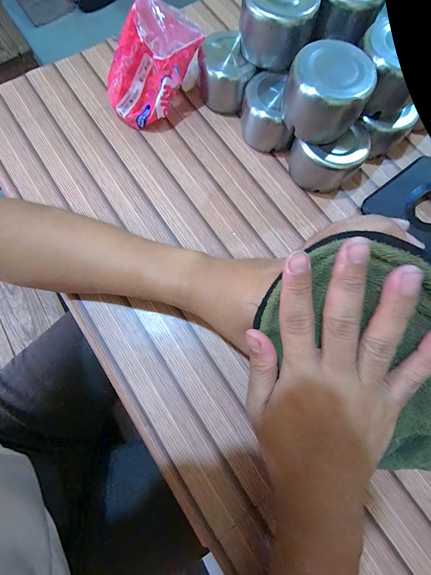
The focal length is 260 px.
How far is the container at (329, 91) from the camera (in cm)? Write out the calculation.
Edges: (328, 39), (328, 143)
Real size: about 10.8 cm
Size in the image = 143 - 39 = 104 px
Depth = focal length * real size / size in the image = 260 * 10.8 / 104 = 27.0 cm
